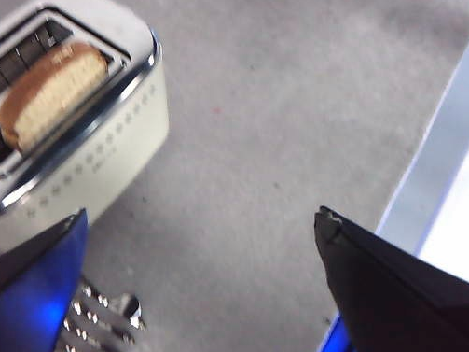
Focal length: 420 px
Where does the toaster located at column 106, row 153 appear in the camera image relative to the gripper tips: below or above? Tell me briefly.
The toaster located at column 106, row 153 appears above the gripper tips in the camera image.
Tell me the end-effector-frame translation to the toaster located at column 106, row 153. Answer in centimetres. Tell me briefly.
It's 9.3 centimeters left, 8.8 centimeters down and 26.7 centimeters forward.
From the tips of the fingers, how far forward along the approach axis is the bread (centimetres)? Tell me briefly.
That'd be 20.7 centimeters.
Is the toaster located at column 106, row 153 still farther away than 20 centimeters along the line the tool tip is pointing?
Yep.
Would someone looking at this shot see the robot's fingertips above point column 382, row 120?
Nope.
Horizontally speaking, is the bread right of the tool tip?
Nope.
